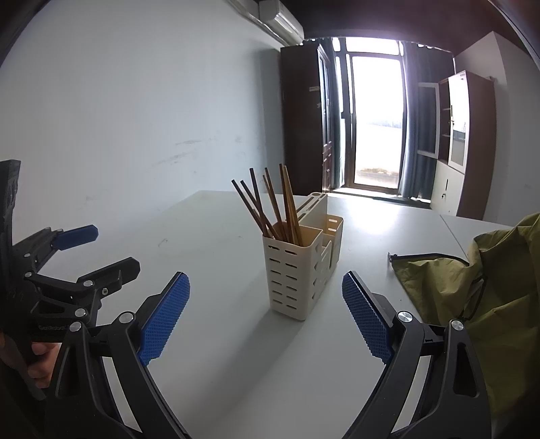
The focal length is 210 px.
[request] Which is farther out, the surface at (259, 149) or the surface at (339, 374)?
[reply] The surface at (259, 149)
[request] Can you tell how far the surface at (435, 199) is from the camera?
[reply] 205.3 centimeters
[request] How far are the surface at (262, 305) and the surface at (435, 199) from each other?
[reply] 276.3 centimeters
[request] In this photo, does the surface at (229, 345) lie less than 67 centimeters from the point the shot was taken from? Yes or no?
[reply] Yes
[request] Depth to the surface at (231, 65), please.
[reply] 113.5 centimeters
